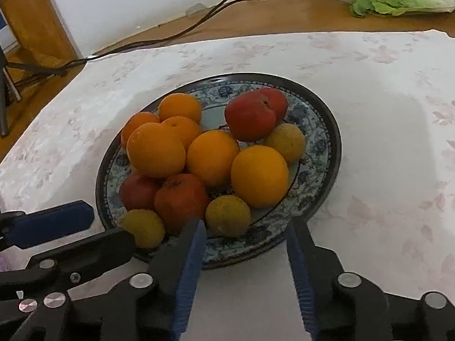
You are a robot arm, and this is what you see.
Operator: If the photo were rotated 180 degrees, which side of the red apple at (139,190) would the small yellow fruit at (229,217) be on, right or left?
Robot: left
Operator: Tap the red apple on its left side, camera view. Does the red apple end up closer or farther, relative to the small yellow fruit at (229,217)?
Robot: closer
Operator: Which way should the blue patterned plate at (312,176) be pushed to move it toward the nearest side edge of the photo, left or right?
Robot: right
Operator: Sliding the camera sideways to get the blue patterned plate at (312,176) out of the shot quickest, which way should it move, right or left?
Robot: left
